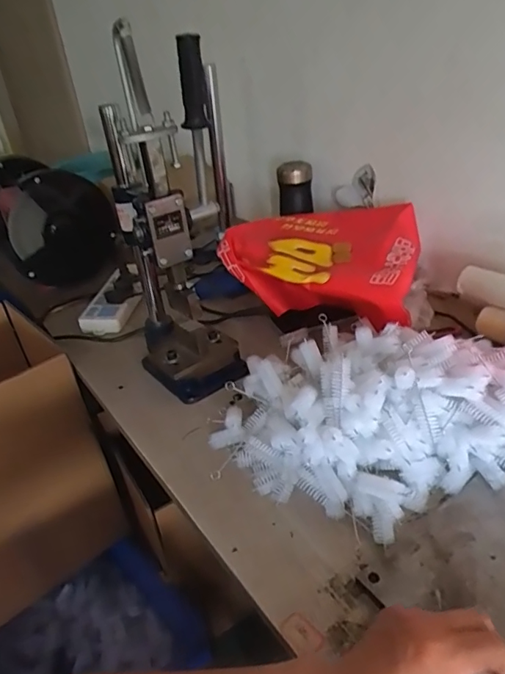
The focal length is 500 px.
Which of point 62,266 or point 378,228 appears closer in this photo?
point 378,228

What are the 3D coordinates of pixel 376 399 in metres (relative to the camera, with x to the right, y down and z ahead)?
(0.123, 0.062, 0.497)

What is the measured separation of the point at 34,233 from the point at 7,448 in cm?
45.7

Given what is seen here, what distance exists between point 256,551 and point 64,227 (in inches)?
31.59

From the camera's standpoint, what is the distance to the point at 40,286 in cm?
106.6

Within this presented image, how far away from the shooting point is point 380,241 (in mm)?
866

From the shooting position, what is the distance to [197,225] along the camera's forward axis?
123.4cm

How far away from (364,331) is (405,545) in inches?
9.59

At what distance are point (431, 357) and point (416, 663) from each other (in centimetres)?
32.3

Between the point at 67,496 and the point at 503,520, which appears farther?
the point at 67,496

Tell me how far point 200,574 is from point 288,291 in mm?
591

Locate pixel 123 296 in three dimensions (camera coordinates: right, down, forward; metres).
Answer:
(-0.255, -0.081, 0.988)

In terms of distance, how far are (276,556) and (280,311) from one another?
43.2cm

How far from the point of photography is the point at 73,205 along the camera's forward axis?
1037 mm

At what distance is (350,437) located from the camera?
51.5 cm

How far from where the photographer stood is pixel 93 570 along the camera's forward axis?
3.791 feet

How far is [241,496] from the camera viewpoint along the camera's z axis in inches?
22.39

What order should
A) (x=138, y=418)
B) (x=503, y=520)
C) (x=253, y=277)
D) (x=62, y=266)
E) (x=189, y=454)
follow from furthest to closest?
(x=62, y=266)
(x=253, y=277)
(x=138, y=418)
(x=189, y=454)
(x=503, y=520)

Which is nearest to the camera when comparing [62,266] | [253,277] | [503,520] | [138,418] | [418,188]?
[503,520]

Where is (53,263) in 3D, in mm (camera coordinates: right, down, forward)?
(-431, -158, 1079)

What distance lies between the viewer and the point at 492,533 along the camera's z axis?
48.4cm

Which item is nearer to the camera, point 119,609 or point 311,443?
point 311,443

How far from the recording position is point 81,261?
1105 millimetres
